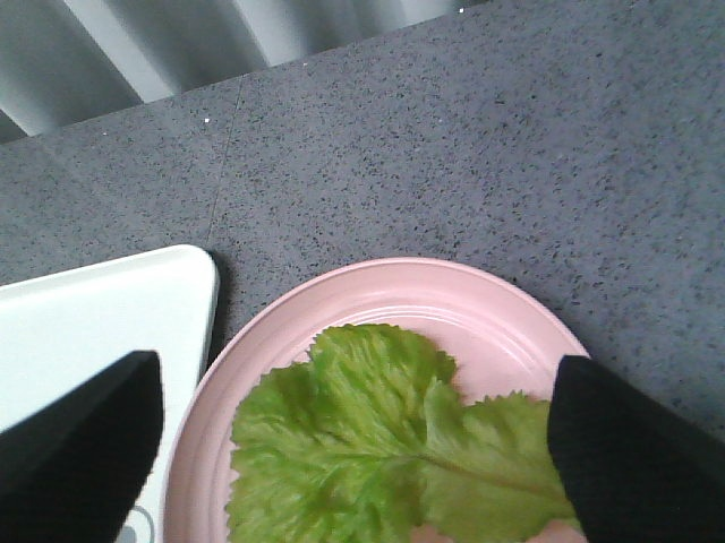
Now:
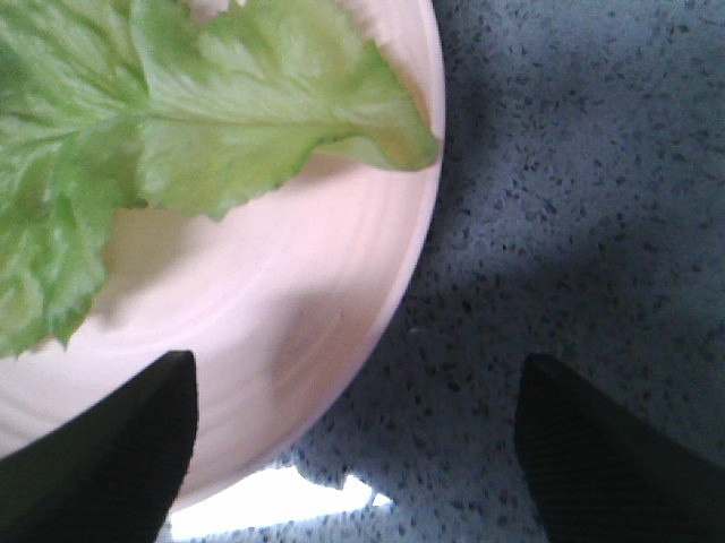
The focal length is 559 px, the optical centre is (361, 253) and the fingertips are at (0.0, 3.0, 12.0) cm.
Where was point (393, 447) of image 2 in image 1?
out of view
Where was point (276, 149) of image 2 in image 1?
[521, 513]
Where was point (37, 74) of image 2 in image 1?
[351, 410]
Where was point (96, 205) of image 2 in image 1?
[399, 520]
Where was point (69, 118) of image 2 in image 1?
[366, 445]
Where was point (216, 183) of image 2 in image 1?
[480, 527]
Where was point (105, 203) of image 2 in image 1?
[405, 520]
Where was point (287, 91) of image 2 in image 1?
[520, 464]
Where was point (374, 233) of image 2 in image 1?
out of view
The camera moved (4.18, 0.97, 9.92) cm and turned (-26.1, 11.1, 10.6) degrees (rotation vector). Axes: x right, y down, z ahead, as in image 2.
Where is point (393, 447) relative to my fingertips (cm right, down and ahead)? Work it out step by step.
In image 1: out of view, so can't triangulate
Depth ≈ 15.3 cm
Right of the camera = (x − centre x) × depth ÷ focal length = (393 − 361) × 15.3 ÷ 559 = 0.9 cm
Down from the camera = (y − centre y) × depth ÷ focal length = (447 − 253) × 15.3 ÷ 559 = 5.3 cm
Offset = (right, down, depth) − fingertips = (0.9, 5.3, 15.3) − (0.0, 3.0, 12.0) = (0.9, 2.3, 3.3) cm
Between the fingers? no
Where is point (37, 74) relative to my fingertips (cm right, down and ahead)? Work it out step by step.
In image 1: (351, 410)
Lens distortion: small
Without the rotation = (351, 410) rotated by (26.1, -11.1, -10.6) degrees = (246, 161)
Shift in x = 246 − 37 = 209 px
Pixels from centre = 246 − 361 = -115 px
Depth = (focal length × move right − pixels from centre × move ahead) ÷ shift = (559 × 4.18 − (-115) × 9.92) ÷ 209 = (2336.62 − (-1140.8)) ÷ 209 = 3477.42 ÷ 209 = 16.6 cm
Right of the camera = (x − centre x) × depth ÷ focal length = (37 − 361) × 16.6 ÷ 559 = -9.6 cm
Down from the camera = (y − centre y) × depth ÷ focal length = (74 − 253) × 16.6 ÷ 559 = -5.3 cm
Offset = (right, down, depth) − fingertips = (-9.6, -5.3, 16.6) − (0.0, 3.0, 12.0) = (-9.6, -8.3, 4.6) cm
Between the fingers? no
